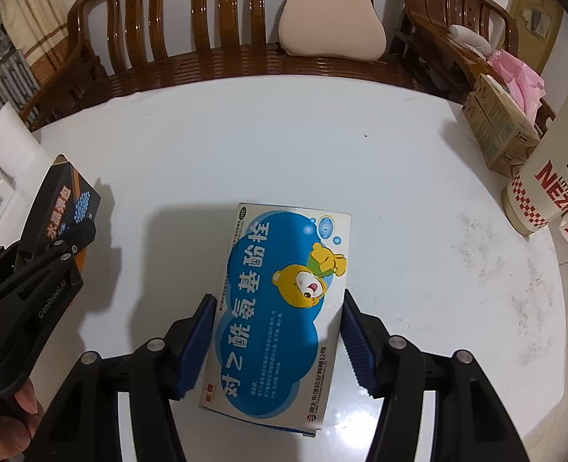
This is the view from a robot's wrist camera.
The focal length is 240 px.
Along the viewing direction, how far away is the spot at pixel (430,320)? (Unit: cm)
The depth is 14.8 cm.

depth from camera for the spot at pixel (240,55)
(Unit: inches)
The spot at pixel (240,55) sits about 30.9 in away.

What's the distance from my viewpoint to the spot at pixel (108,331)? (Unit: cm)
About 14.2 cm.

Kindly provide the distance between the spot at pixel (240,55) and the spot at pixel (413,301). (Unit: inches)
Around 40.3 in, point to point.

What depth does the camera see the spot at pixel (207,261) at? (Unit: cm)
About 17.0 cm from the camera.

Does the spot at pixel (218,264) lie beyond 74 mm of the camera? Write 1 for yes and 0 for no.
1

